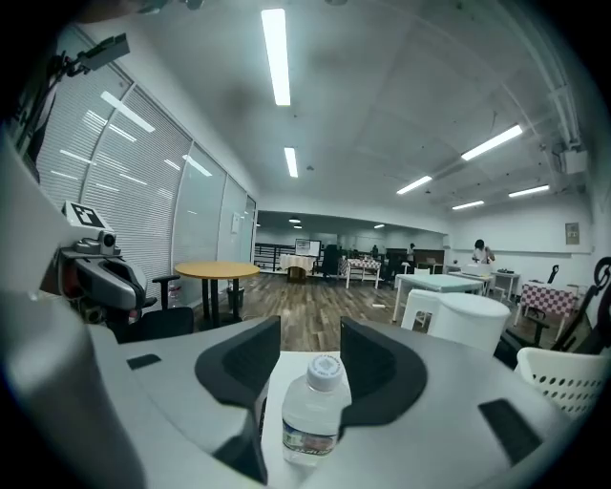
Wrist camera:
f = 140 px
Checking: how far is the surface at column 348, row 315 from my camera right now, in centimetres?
220.7 cm.
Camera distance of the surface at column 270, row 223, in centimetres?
Roughly 536.3 cm from the viewpoint.
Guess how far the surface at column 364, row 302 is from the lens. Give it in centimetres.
The depth is 281.5 cm.
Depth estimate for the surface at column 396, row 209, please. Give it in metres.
About 4.676 m from the camera.
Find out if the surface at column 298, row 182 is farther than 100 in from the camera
Yes.
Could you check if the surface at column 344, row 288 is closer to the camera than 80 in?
No.
